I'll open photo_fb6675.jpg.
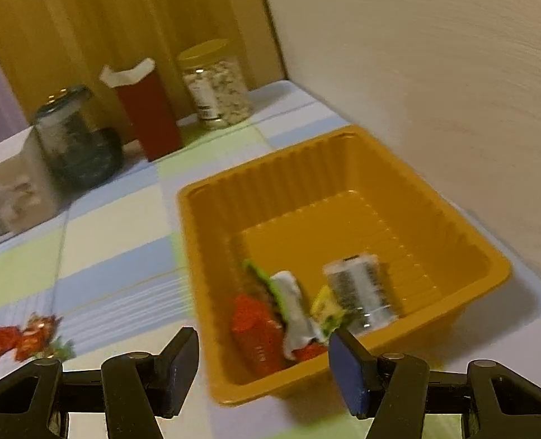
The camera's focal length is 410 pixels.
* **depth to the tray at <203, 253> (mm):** 368
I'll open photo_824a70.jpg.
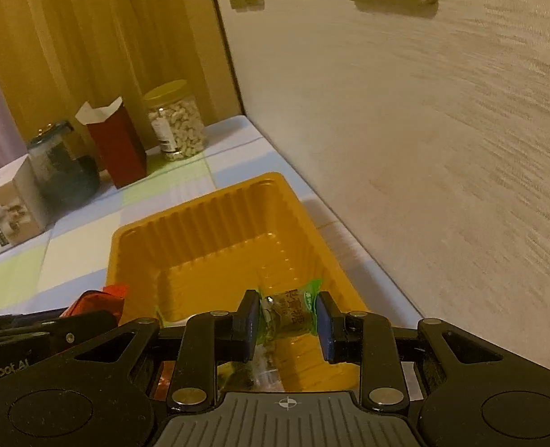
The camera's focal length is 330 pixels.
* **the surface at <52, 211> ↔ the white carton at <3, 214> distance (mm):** 123
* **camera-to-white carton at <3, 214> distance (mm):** 511
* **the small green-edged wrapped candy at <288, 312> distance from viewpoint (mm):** 136
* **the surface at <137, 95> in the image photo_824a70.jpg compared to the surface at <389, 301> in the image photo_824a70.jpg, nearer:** surface at <389, 301> in the image photo_824a70.jpg
